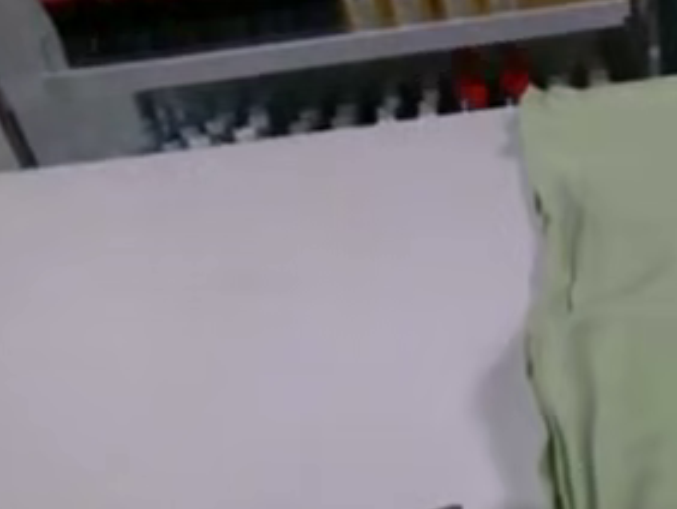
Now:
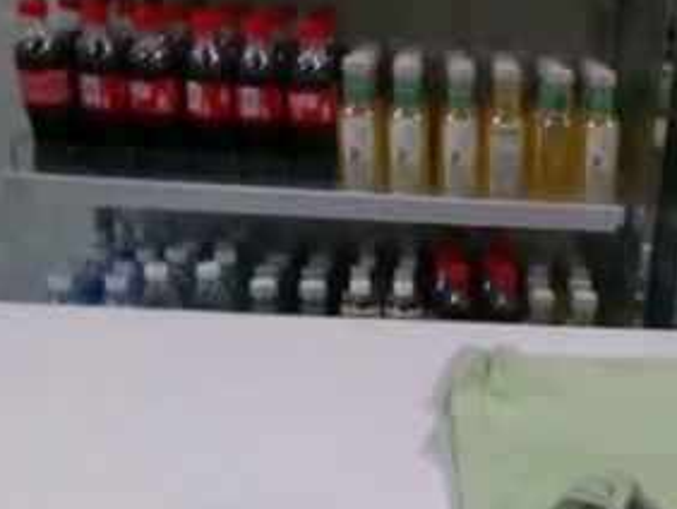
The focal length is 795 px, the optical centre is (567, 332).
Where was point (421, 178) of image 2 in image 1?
[422, 5]
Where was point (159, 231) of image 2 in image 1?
[198, 109]
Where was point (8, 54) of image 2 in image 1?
out of view
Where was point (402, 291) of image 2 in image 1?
hidden
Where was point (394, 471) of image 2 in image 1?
[383, 240]
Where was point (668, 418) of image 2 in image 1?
[623, 166]
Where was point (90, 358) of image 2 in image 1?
[133, 200]
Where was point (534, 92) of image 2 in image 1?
out of view
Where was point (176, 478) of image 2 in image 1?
[211, 270]
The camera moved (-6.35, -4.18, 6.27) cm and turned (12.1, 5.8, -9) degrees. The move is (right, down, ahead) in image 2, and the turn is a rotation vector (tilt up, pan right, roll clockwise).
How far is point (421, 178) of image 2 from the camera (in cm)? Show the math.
In image 1: (422, 5)
Lens distortion: small
Without the rotation = (422, 5) rotated by (-12.1, -5.8, 9) degrees = (388, 160)
Shift in x = 388 - 421 = -33 px
Pixels from centre = 388 - 567 = -179 px
Depth = (focal length × move right - pixels from centre × move ahead) / shift = (795 × (-6.35) - (-179) × 6.27) / (-33) = (-5048.25 - (-1122.33)) / (-33) = -3925.92 / (-33) = 119.0 cm
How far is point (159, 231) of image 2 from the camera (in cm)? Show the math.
In image 1: (198, 109)
Lens distortion: small
Without the rotation = (198, 109) rotated by (-12.1, -5.8, 9) degrees = (142, 214)
Shift in x = 142 - 159 = -17 px
Pixels from centre = 142 - 567 = -425 px
Depth = (focal length × move right - pixels from centre × move ahead) / shift = (795 × (-6.35) - (-425) × 6.27) / (-17) = (-5048.25 - (-2664.75)) / (-17) = -2383.5 / (-17) = 140.2 cm
